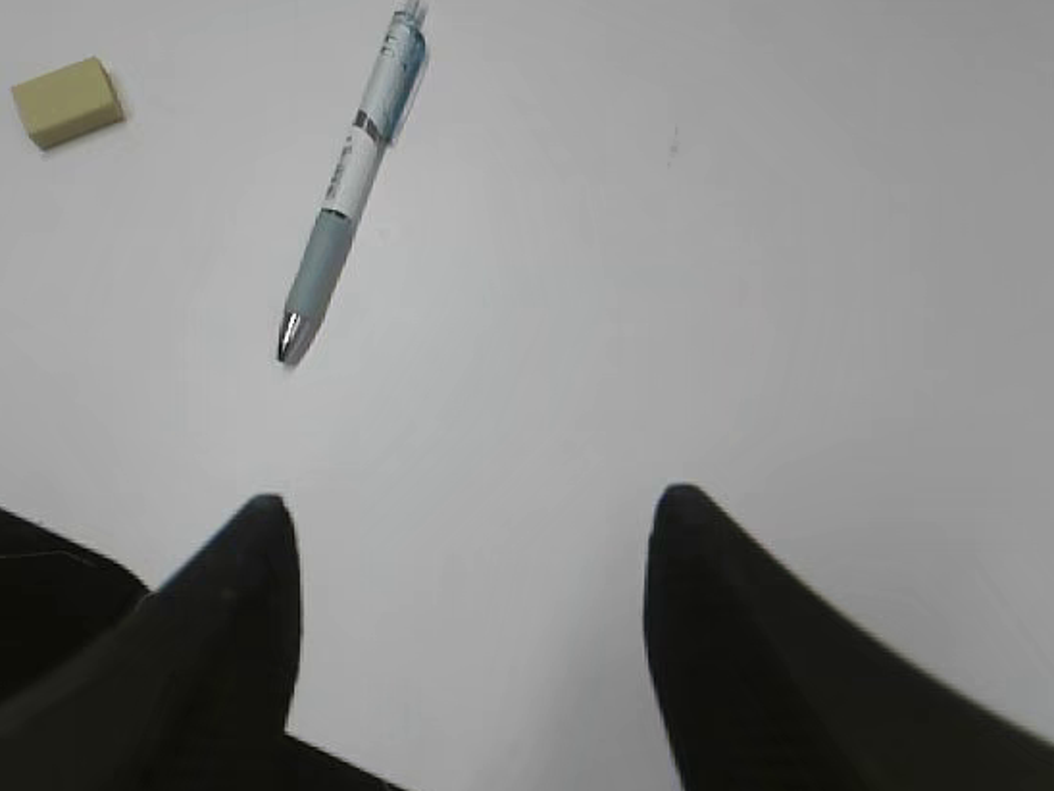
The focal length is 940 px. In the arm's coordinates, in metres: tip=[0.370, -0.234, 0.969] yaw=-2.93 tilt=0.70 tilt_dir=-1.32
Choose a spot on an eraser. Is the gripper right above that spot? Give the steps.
Eraser: pixel (66, 101)
Going straight down, the gripper lands at: (484, 601)
Error right in the image ≈ -0.143 m
Error up in the image ≈ 0.172 m
Image right, in the arm's axes = (cos(yaw), sin(yaw)) = (cos(-2.93), sin(-2.93)) = (-0.978, -0.210)
Image up, in the arm's axes = (-sin(yaw), cos(yaw)) = (0.210, -0.978)
Move = error right * image right + error up * image up = -0.143 * (-0.978, -0.210) + 0.172 * (0.210, -0.978) = (0.176, -0.138) m
Target = tip + move = (0.370, -0.234) + (0.176, -0.138) = (0.546, -0.372) m
Length of the move = sqrt(0.176^2 + (-0.138)^2) = 0.224 m
Lined up (within 0.02 m)? 0.224 >= 0.02, so no
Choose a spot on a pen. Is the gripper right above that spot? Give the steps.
Pen: pixel (345, 199)
Going straight down, the gripper lands at: (484, 601)
Error right in the image ≈ -0.046 m
Error up in the image ≈ 0.135 m
Image right, in the arm's axes = (cos(yaw), sin(yaw)) = (cos(-2.93), sin(-2.93)) = (-0.978, -0.210)
Image up, in the arm's axes = (-sin(yaw), cos(yaw)) = (0.210, -0.978)
Move = error right * image right + error up * image up = -0.046 * (-0.978, -0.210) + 0.135 * (0.210, -0.978) = (0.073, -0.122) m
Target = tip + move = (0.370, -0.234) + (0.073, -0.122) = (0.443, -0.356) m
Length of the move = sqrt(0.073^2 + (-0.122)^2) = 0.142 m
Lined up (within 0.02 m)? 0.142 >= 0.02, so no
